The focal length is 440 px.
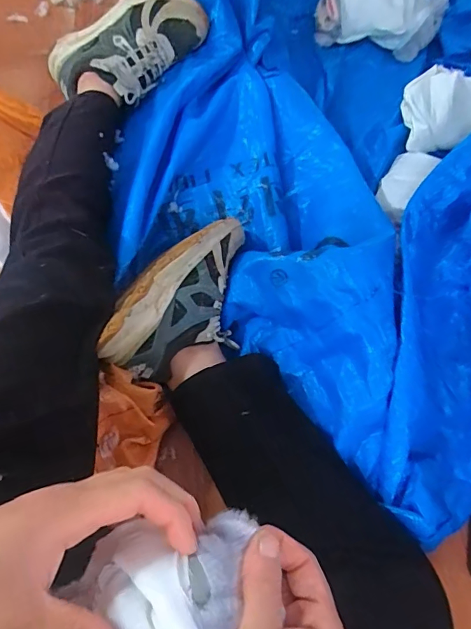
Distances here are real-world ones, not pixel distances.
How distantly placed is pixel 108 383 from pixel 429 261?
453 millimetres

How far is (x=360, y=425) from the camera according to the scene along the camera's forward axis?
0.532m

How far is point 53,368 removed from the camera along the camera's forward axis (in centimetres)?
46.0

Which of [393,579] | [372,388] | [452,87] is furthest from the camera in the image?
[452,87]

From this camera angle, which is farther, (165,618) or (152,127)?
(152,127)

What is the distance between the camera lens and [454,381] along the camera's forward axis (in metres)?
0.593

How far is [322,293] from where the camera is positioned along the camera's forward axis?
1.773ft

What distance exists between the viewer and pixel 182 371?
0.543 metres

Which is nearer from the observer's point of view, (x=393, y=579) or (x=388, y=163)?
(x=393, y=579)

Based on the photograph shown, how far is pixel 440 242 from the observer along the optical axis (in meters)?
0.612

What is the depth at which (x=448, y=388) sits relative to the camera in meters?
0.588

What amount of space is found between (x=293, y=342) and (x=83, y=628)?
45.8 centimetres

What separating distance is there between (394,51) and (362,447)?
733mm

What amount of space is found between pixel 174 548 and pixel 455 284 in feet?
1.756

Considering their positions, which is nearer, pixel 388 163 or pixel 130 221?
pixel 130 221

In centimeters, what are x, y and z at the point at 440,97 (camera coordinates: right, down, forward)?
(29.3, -31.1, 67.0)

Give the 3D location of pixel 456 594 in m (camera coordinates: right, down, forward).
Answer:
(0.264, 0.335, 0.519)

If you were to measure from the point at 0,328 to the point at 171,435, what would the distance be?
0.254 meters

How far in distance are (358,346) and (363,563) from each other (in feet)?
0.767

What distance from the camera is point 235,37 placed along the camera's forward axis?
0.745 m

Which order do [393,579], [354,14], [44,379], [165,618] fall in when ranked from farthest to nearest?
[354,14] > [44,379] > [393,579] > [165,618]

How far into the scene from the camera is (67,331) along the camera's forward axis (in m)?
0.486

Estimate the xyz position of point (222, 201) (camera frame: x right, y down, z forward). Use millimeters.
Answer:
(-21, -174, 695)
